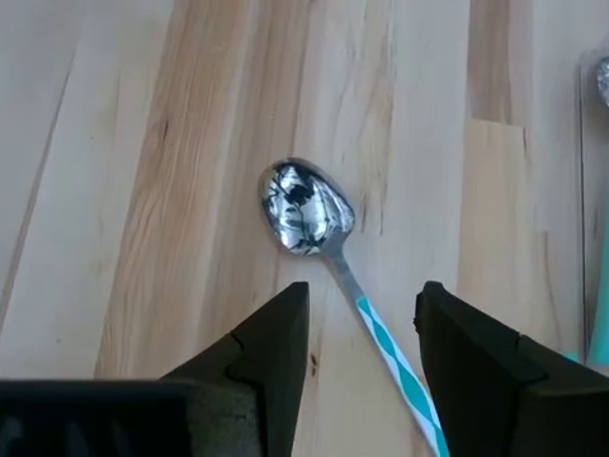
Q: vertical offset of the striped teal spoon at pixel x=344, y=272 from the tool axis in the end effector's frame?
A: 4 centimetres down
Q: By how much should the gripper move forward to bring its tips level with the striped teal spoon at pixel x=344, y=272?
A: ~9 centimetres
